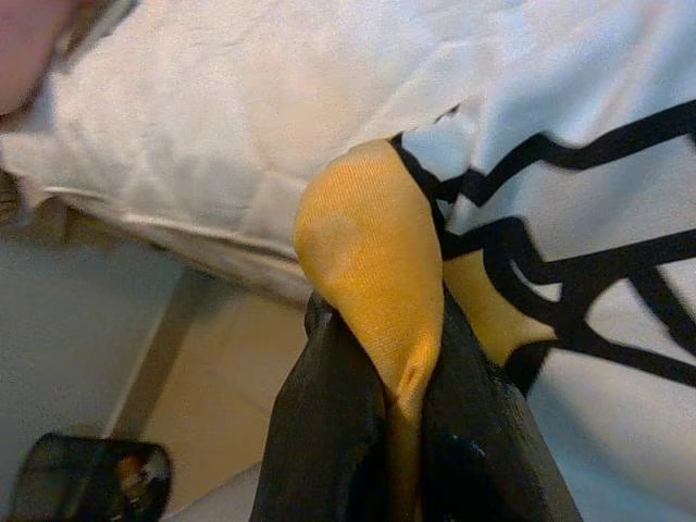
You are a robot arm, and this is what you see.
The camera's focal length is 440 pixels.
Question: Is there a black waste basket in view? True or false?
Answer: true

